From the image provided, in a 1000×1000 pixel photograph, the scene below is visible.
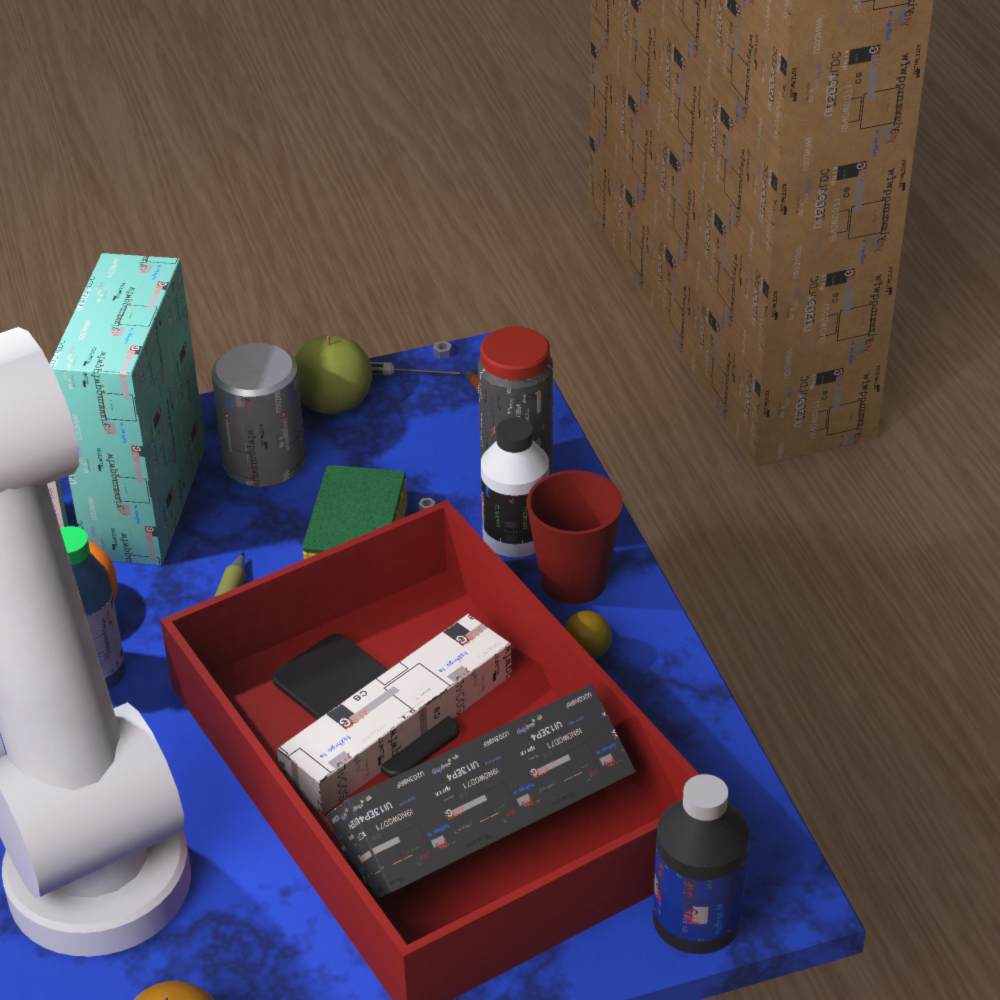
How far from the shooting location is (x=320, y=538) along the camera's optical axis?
182.1 cm

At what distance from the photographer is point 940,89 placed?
3.880 m

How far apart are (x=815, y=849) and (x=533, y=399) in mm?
458

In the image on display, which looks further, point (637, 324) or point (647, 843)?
point (637, 324)

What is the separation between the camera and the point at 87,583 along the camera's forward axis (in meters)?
1.676

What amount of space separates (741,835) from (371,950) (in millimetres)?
270

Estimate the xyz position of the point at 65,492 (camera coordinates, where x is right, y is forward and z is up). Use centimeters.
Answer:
(-38.4, 192.8, 0.7)

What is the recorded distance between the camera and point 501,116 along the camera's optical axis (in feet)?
12.581

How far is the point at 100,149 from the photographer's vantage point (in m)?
3.774

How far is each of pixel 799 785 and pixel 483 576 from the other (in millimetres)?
1012

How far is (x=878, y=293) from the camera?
9.756ft

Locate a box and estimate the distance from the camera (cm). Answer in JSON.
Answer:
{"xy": [394, 712], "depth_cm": 166.8}

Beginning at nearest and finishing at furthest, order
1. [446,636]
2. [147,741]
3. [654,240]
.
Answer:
[147,741]
[446,636]
[654,240]

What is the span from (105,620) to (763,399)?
59.40 inches

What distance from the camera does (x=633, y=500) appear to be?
3.065 metres

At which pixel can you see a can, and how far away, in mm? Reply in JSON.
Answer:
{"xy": [259, 414], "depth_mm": 1870}

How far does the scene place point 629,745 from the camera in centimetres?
164.3

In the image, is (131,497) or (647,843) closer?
(647,843)

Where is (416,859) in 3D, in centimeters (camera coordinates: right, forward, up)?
(-5.8, 152.7, -25.2)
